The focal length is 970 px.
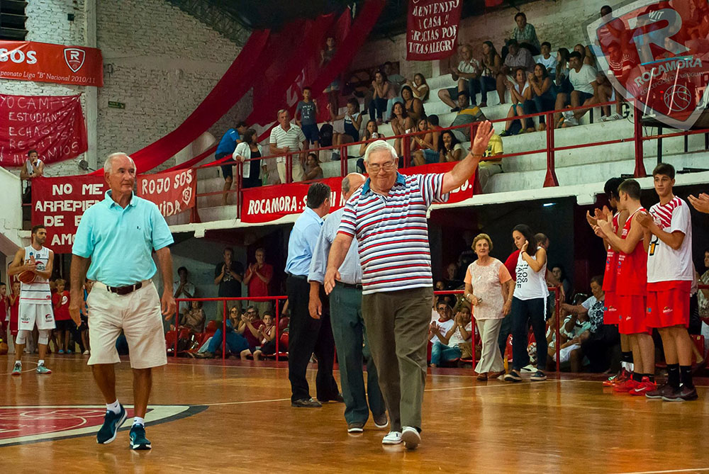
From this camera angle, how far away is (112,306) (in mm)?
5887

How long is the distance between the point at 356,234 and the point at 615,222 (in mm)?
4157

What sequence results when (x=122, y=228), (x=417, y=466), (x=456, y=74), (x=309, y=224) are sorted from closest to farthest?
1. (x=417, y=466)
2. (x=122, y=228)
3. (x=309, y=224)
4. (x=456, y=74)

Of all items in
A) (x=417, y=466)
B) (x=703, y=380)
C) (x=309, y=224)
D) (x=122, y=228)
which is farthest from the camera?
(x=703, y=380)

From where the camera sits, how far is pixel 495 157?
14336mm

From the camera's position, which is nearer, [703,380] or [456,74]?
[703,380]

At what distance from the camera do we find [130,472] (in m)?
4.91

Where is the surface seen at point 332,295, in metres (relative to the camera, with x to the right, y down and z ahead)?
(-0.15, 0.41, 6.81)

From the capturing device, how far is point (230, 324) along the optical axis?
16781 mm

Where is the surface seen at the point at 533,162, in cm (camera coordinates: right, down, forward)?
(280, -116, 1520)

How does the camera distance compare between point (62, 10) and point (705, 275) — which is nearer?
point (705, 275)

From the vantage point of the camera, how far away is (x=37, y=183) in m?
19.1

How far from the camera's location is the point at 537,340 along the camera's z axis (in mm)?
10961

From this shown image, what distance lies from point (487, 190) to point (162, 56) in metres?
11.6

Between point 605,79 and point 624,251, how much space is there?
289 inches

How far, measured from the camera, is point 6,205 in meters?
20.1

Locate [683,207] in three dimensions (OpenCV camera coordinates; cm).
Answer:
(274, -24, 809)

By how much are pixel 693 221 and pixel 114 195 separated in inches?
422

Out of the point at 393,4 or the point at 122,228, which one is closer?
the point at 122,228

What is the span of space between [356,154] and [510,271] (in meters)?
7.98

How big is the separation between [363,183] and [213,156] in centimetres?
1685

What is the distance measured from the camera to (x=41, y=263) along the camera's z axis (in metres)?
12.9

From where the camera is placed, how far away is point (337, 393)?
336 inches
